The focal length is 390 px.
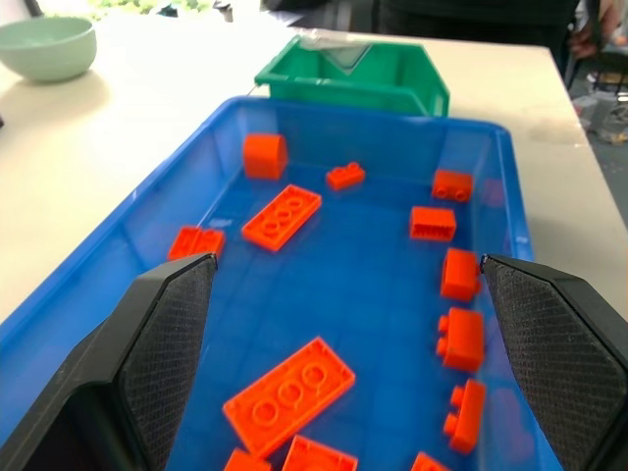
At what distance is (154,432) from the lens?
6.5cm

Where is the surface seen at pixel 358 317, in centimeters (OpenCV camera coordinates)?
(2.8, 4.8, 23.9)

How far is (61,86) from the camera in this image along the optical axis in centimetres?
52.7

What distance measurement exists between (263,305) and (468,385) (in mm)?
127

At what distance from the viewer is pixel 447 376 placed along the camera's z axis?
0.685ft

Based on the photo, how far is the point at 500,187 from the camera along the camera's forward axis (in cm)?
24.3

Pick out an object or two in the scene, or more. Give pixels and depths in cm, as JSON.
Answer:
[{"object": "blue bin among orange bricks", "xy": [343, 265], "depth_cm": 26.8}]

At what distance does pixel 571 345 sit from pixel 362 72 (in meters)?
0.41

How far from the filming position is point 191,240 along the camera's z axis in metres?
0.27

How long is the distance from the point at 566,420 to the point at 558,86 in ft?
1.92

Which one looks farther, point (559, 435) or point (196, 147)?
point (196, 147)

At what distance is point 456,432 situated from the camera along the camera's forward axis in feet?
0.57

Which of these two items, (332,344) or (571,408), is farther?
(332,344)

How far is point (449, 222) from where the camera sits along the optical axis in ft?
0.90

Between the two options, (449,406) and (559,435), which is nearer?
(559,435)

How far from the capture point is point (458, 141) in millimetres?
305

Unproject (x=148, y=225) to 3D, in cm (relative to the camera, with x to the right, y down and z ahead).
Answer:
(-10.5, -0.9, 24.6)

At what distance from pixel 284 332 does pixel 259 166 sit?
158mm
